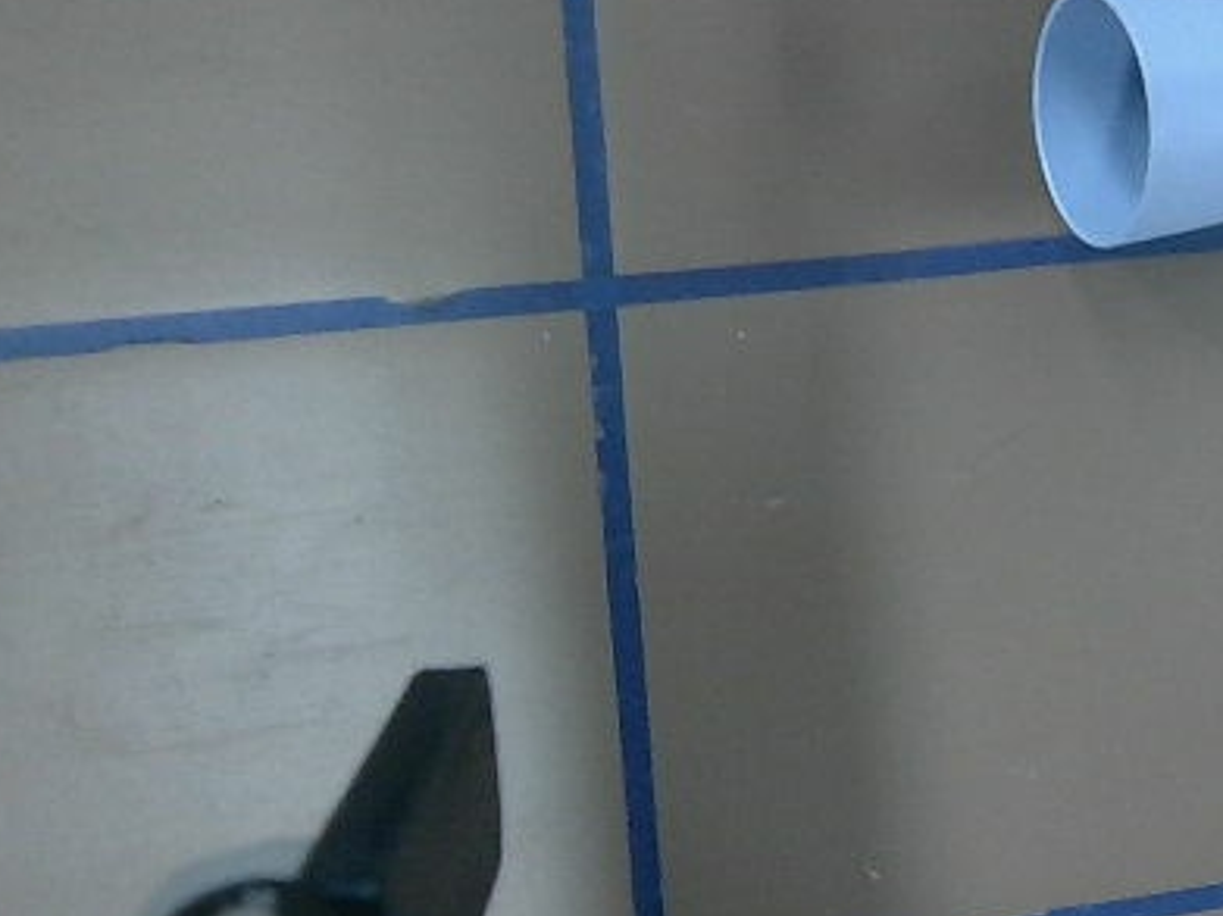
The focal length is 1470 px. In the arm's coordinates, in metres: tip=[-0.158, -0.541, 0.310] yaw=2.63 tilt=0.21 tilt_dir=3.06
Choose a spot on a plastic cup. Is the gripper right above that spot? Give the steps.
Plastic cup: pixel (1193, 101)
Where the gripper would land: (695, 359)
Offset right in the image ≈ 0.135 m
Offset up in the image ≈ 0.077 m
Image right, in the arm's axes = (cos(yaw), sin(yaw)) = (cos(2.63), sin(2.63)) = (-0.872, 0.490)
Image up, in the arm's axes = (-sin(yaw), cos(yaw)) = (-0.490, -0.872)
Move = offset right × image right + offset up × image up = 0.135 × (-0.872, 0.490) + 0.077 × (-0.490, -0.872) = (-0.155, -0.001) m
Goal = tip + move = (-0.158, -0.541) + (-0.155, -0.001) = (-0.313, -0.542) m
Distance to move = √((-0.155)² + (-0.001)²) = 0.155 m
Lined up (within 0.02 m)? 0.155 ≥ 0.02, so no
